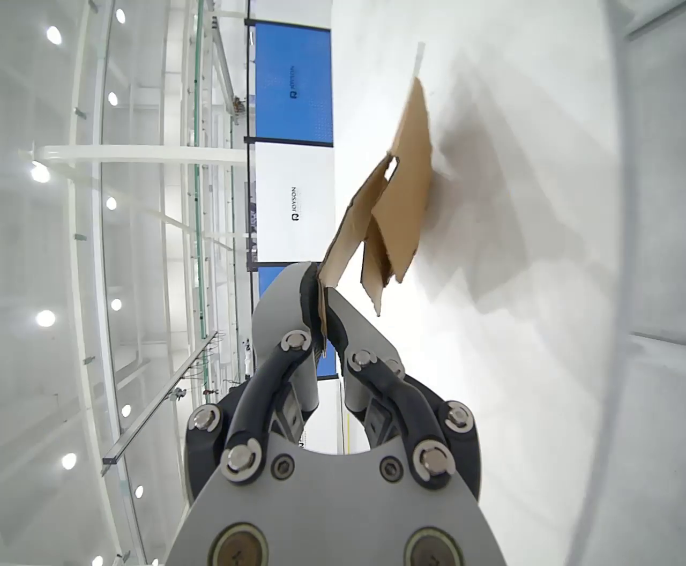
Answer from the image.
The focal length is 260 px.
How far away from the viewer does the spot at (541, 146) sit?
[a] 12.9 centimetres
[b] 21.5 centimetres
[a] 12.9 centimetres
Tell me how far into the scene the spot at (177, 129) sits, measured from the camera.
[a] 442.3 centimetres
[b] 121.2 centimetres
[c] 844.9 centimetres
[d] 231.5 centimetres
[a] 442.3 centimetres
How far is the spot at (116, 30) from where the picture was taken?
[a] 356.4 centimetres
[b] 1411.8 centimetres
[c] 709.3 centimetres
[a] 356.4 centimetres
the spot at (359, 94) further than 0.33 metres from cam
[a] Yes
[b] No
[a] Yes
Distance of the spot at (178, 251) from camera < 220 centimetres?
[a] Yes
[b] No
[b] No
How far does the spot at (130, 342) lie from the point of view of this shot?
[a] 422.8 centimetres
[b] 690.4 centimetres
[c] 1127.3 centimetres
[a] 422.8 centimetres
